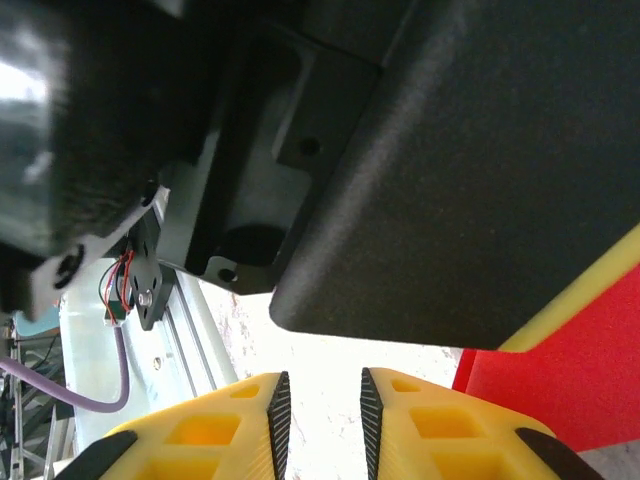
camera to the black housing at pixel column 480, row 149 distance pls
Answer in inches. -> 1.6 inches
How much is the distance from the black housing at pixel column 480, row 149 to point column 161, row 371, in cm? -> 32.0 centimeters
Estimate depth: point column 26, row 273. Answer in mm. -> 42 millimeters
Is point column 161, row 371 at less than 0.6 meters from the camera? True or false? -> True
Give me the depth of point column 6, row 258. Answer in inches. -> 1.6 inches
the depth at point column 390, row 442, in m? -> 0.063 meters
